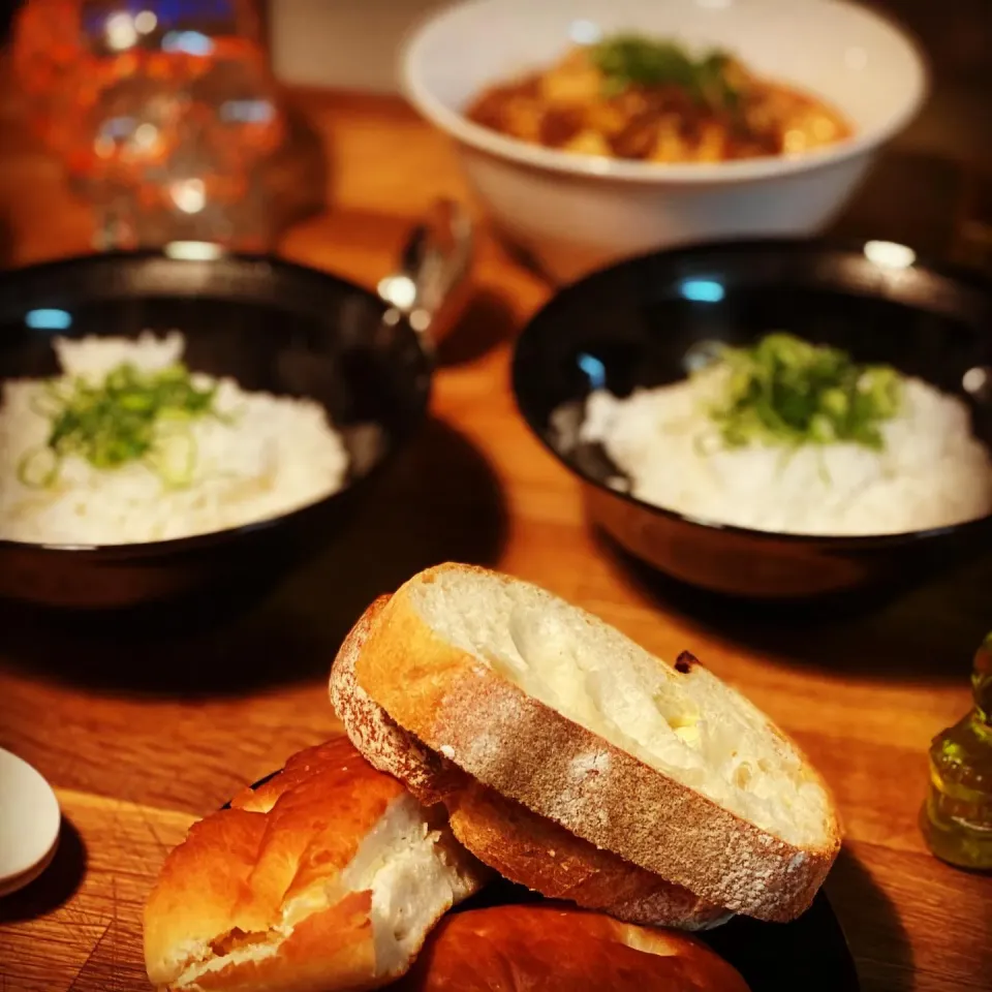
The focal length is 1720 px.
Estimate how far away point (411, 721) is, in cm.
38.5
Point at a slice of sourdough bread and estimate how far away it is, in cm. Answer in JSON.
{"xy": [602, 738], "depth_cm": 38.6}
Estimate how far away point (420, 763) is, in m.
0.392
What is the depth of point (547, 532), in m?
0.541
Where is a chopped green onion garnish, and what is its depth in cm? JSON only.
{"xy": [121, 423], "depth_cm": 51.9}
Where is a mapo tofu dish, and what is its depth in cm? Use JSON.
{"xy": [656, 106], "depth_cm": 62.5}
